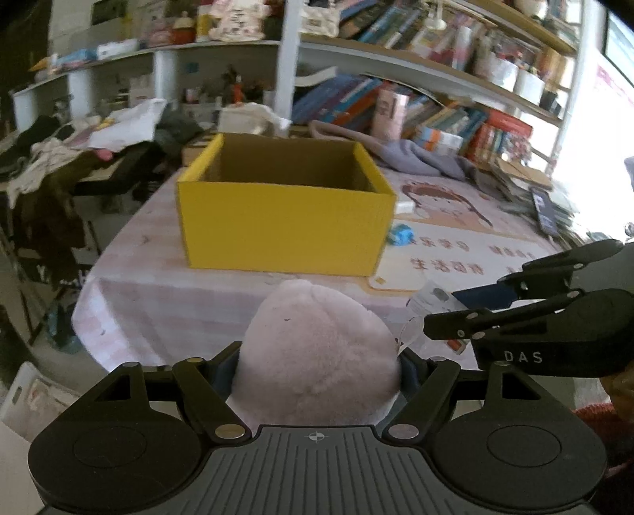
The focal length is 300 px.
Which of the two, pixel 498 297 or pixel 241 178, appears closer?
pixel 498 297

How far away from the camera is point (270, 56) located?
0.806 metres

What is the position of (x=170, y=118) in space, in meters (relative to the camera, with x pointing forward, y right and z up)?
(0.645, -0.398, 0.420)

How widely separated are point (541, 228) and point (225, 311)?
0.746 metres

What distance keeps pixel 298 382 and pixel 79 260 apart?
1.450m

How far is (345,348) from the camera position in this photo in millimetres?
104

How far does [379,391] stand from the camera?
102 millimetres

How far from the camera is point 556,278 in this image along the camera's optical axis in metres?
0.143

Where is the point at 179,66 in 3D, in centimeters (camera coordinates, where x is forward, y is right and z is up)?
(75.9, -48.6, 72.6)

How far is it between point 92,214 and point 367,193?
1.190 meters

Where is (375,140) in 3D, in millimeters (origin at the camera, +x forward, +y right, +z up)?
(699, 148, 344)

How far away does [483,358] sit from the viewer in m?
0.126

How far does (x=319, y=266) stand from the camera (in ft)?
1.183

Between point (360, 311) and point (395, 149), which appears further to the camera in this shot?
point (395, 149)

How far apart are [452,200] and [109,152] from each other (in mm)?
856

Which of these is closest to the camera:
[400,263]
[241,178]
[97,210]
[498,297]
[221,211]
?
[498,297]

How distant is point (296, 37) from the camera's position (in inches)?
22.75

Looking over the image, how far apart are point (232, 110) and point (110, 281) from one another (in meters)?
0.453

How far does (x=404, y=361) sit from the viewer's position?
0.109 meters

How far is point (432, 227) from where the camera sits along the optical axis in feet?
1.684

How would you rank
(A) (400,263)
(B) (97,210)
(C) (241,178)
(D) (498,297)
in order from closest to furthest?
(D) (498,297) → (A) (400,263) → (C) (241,178) → (B) (97,210)

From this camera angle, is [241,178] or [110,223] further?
[110,223]
